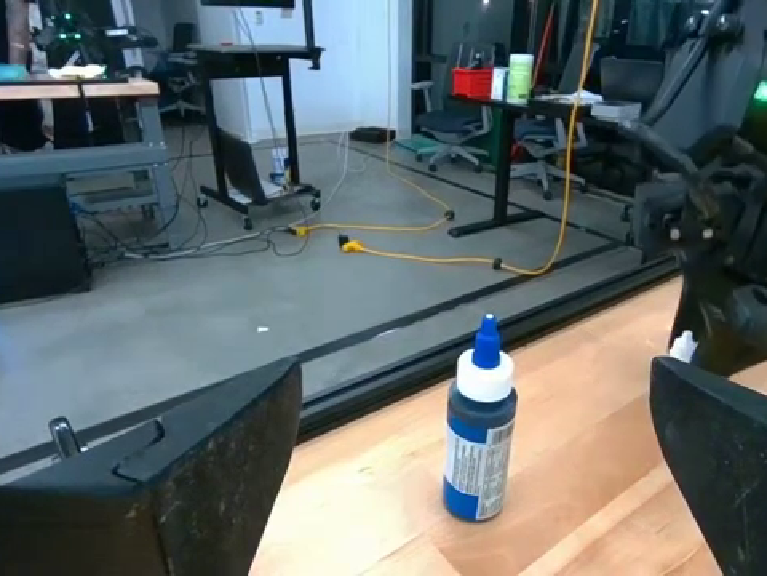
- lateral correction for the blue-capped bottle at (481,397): right
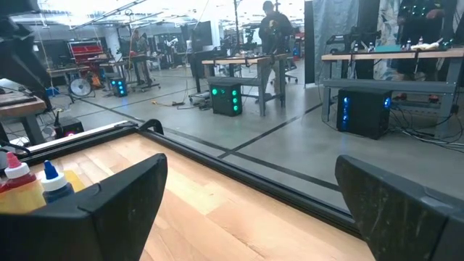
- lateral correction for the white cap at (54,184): left
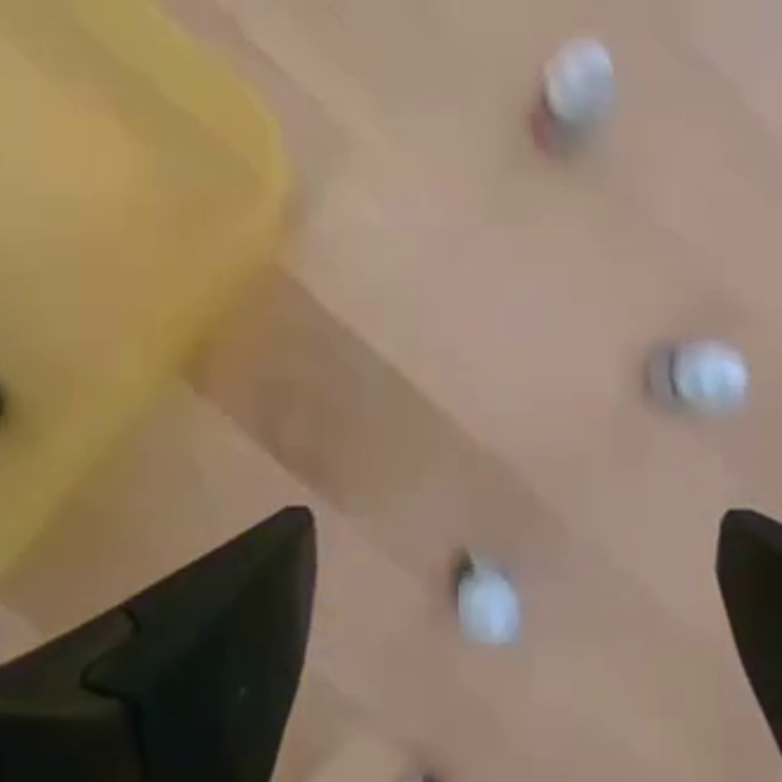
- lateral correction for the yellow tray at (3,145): left
